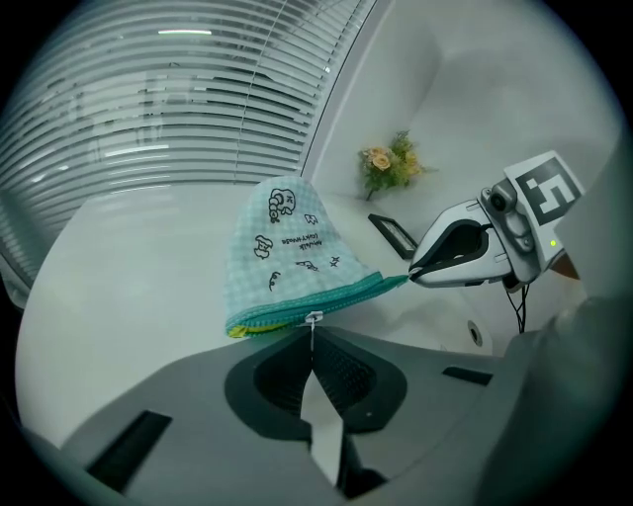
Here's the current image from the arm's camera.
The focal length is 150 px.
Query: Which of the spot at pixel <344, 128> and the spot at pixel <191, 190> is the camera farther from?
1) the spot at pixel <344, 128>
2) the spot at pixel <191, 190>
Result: 1
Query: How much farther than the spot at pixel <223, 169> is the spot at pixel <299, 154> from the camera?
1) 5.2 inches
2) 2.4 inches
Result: 2
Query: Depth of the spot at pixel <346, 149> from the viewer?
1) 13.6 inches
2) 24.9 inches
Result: 1
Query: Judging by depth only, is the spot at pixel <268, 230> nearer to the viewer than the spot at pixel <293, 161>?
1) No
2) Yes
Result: 2
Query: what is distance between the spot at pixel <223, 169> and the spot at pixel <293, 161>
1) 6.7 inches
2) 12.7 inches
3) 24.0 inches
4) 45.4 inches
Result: 1
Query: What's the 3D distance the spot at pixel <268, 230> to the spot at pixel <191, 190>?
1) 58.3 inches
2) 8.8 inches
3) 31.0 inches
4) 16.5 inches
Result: 2
